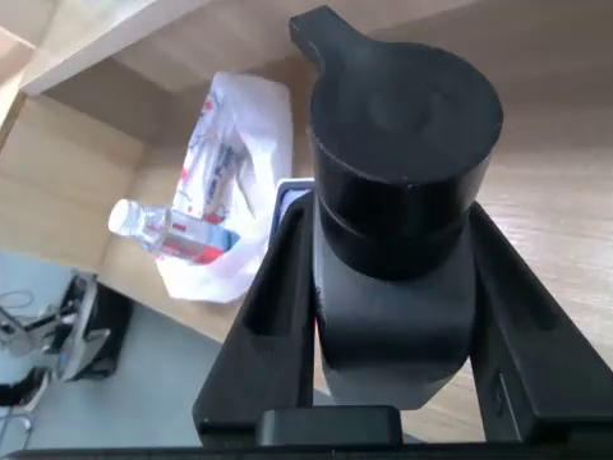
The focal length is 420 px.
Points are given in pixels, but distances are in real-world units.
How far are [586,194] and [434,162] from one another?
0.343 m

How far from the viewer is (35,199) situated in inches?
35.13

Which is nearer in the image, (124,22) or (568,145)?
(568,145)

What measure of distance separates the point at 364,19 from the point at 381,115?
22.25 inches

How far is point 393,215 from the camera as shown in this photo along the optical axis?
6.7 cm

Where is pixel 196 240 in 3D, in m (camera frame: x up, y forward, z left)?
(-0.013, 0.515, 0.131)

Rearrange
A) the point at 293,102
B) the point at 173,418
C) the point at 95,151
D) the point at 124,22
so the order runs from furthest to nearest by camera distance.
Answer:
1. the point at 173,418
2. the point at 95,151
3. the point at 293,102
4. the point at 124,22

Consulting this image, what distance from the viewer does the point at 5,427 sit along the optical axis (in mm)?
2764

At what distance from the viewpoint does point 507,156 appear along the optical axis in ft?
1.284

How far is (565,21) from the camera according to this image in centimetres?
40.0

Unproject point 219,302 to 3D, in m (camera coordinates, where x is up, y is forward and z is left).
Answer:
(-0.099, 0.587, 0.119)

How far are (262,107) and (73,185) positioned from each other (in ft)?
1.795

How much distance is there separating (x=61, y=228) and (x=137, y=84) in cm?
35.2

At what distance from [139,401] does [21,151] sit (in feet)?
4.594

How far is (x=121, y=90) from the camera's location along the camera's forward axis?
946mm

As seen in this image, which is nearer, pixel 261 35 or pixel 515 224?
pixel 515 224

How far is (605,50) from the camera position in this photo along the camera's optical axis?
35.9cm

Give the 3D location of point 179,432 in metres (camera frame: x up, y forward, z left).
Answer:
(-0.788, 1.662, 0.489)

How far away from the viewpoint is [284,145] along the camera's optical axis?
0.577 metres

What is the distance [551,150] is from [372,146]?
37.4cm

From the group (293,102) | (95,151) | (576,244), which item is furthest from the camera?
(95,151)

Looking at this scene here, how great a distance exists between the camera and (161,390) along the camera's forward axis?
1.831 m

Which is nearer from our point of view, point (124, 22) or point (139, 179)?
point (124, 22)
